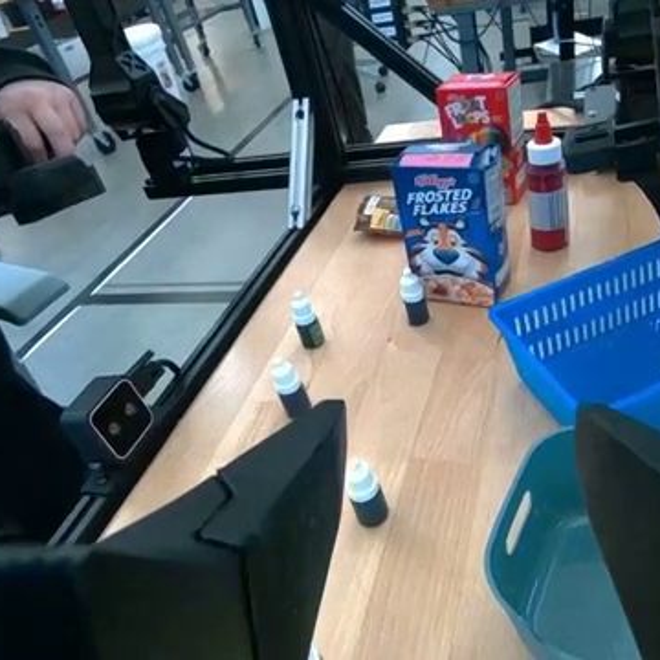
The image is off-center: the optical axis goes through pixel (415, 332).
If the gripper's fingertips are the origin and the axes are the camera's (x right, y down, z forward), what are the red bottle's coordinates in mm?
103, -130, 388
